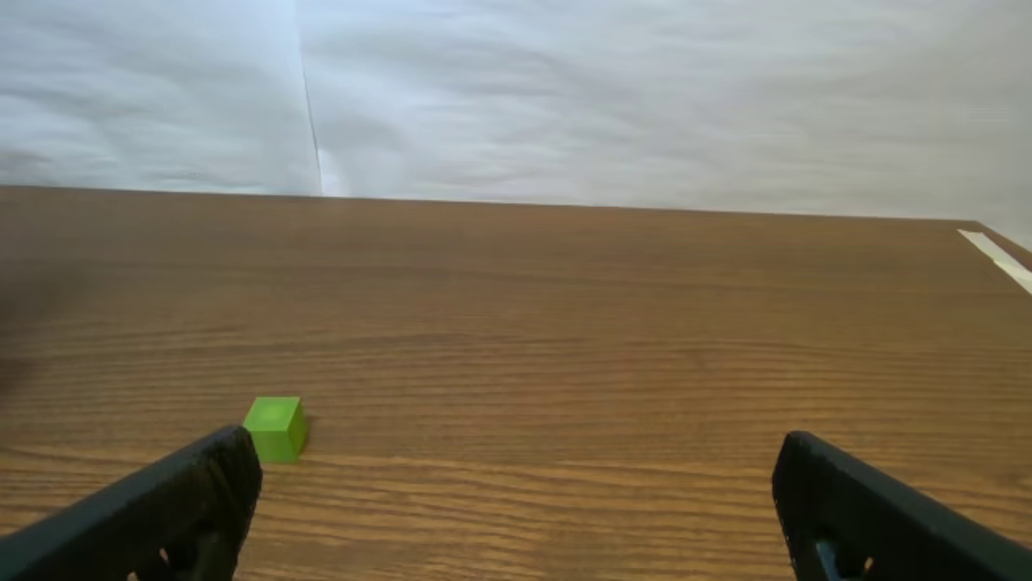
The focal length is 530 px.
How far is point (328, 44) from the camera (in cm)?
54.1
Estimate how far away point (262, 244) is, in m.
0.53
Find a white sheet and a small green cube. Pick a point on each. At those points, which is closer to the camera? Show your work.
White sheet: pixel (152, 86), depth ≈ 56.9 cm
Small green cube: pixel (278, 425), depth ≈ 29.8 cm
Compare the depths: 29.8 < 56.9
Closer to the camera: small green cube
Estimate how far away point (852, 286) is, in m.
0.50
